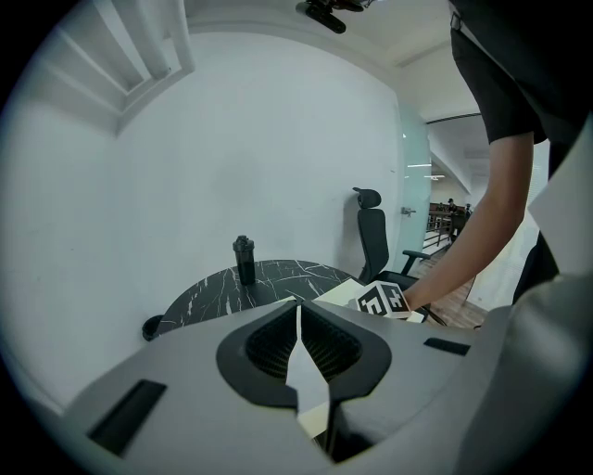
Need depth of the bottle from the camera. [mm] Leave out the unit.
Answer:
566
